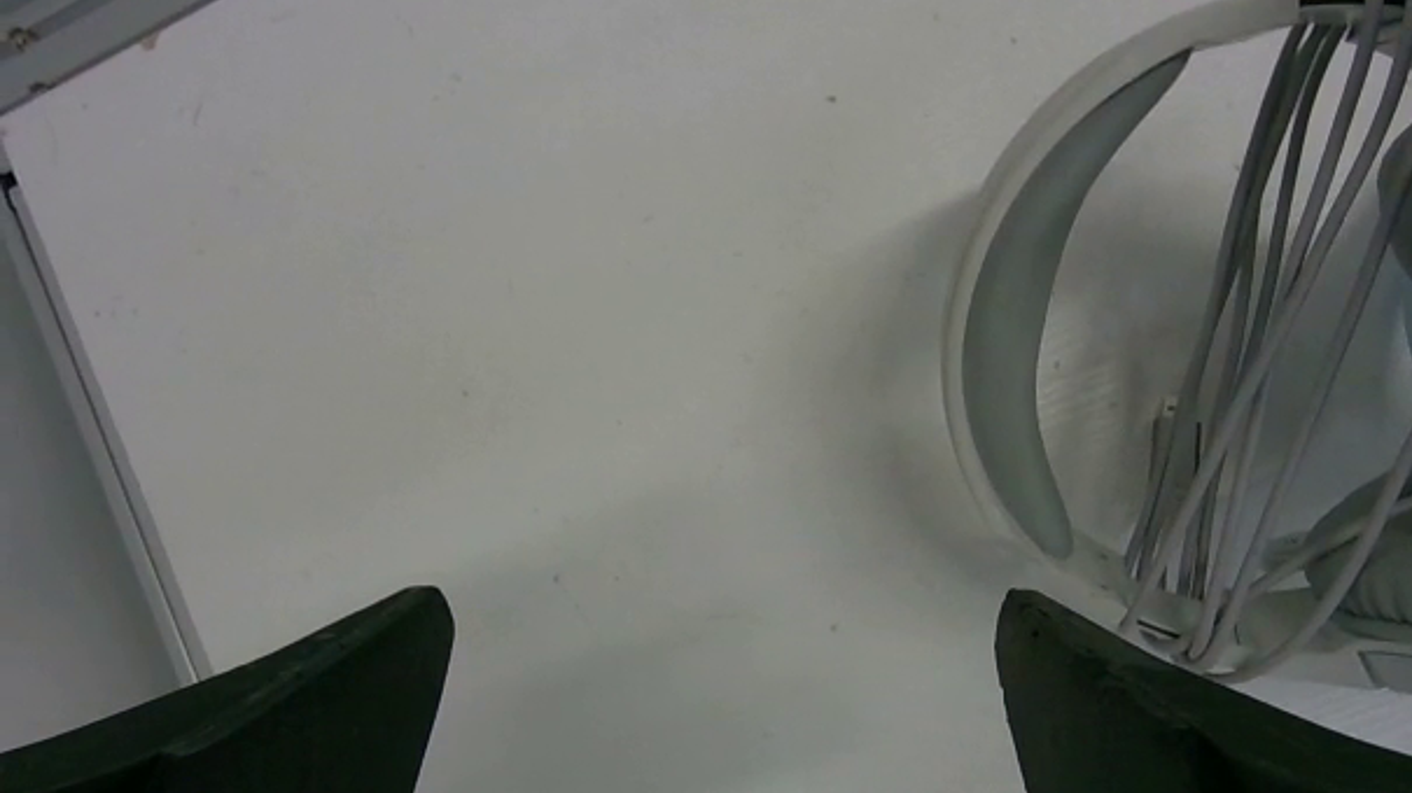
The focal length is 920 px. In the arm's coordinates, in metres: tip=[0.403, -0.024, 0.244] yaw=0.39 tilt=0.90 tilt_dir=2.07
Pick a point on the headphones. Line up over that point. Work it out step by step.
Headphones: pixel (1387, 584)
Where the gripper would land: (821, 551)
Error right in the image ≈ 0.156 m
Error up in the image ≈ -0.004 m
Image right, in the arm's axes = (cos(yaw), sin(yaw)) = (cos(0.39), sin(0.39)) = (0.925, 0.380)
Image up, in the arm's axes = (-sin(yaw), cos(yaw)) = (-0.380, 0.925)
Move = error right × image right + error up × image up = 0.156 × (0.925, 0.380) + (-0.004) × (-0.380, 0.925) = (0.146, 0.056) m
Goal = tip + move = (0.403, -0.024) + (0.146, 0.056) = (0.549, 0.032) m
Length of the move = √(0.146² + 0.056²) = 0.156 m
Lined up before the move (within 0.02 m)? 0.156 ≥ 0.02, so no
